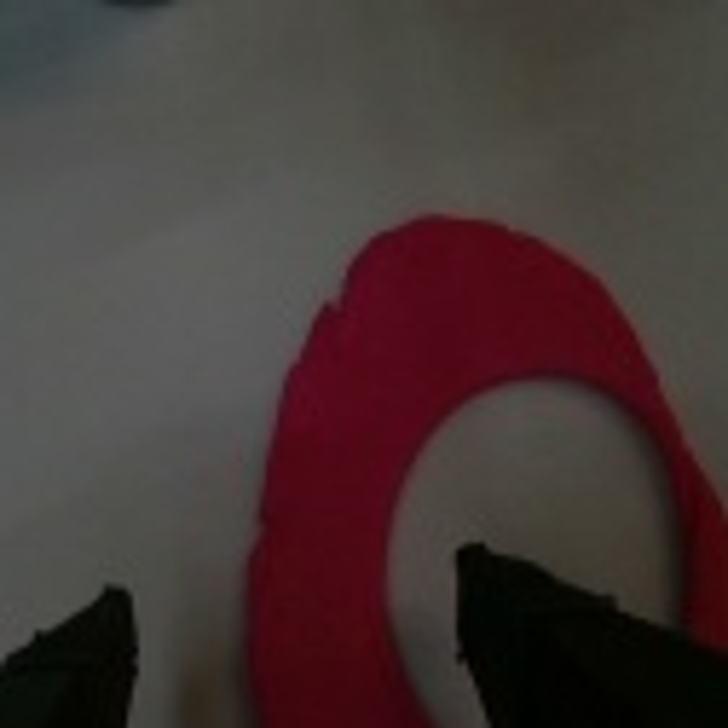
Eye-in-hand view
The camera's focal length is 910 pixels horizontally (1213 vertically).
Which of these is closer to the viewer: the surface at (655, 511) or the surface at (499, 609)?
For the surface at (655, 511) versus the surface at (499, 609), closer to the camera is the surface at (499, 609).

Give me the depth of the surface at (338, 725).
The camera sees the surface at (338, 725) at a depth of 168 mm.

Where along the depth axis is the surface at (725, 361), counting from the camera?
The distance from the camera to the surface at (725, 361) is 180 mm.

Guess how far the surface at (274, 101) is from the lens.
From the viewpoint of this photo, the surface at (274, 101) is 193 mm away.

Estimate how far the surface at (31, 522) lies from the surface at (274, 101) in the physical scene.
The straight-line distance between the surface at (274, 101) and the surface at (31, 522) is 83 mm.

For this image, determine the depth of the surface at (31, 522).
Looking through the camera, the surface at (31, 522) is about 176 mm away.

